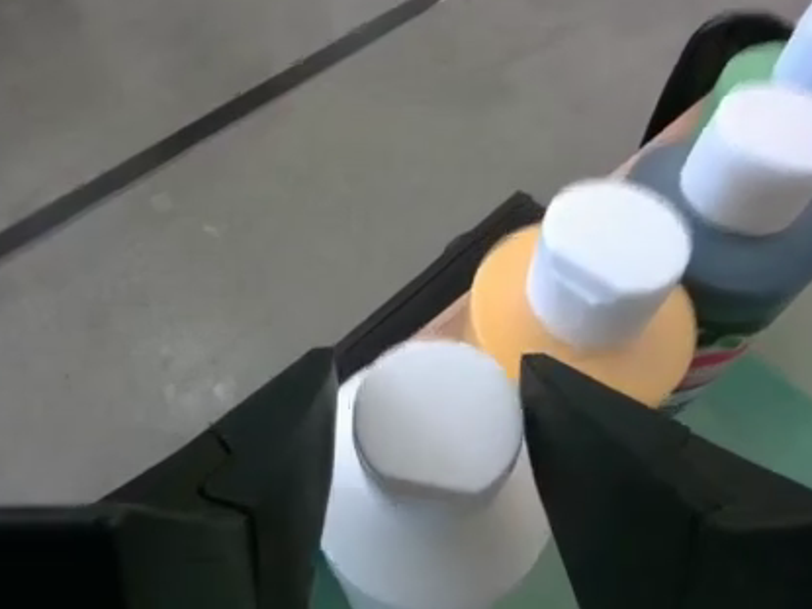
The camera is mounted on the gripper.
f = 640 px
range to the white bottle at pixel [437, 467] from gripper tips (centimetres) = 1.9
